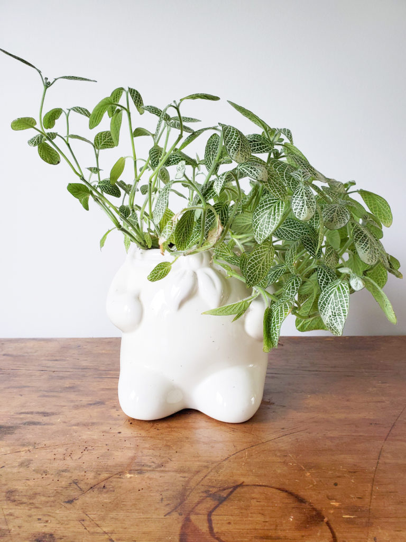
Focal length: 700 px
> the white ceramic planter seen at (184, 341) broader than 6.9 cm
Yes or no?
Yes.
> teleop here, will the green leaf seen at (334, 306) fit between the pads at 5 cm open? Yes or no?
Yes.
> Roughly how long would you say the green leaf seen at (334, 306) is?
Best guess, 4.5 cm.
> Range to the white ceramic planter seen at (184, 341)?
I'd estimate 66.9 cm.
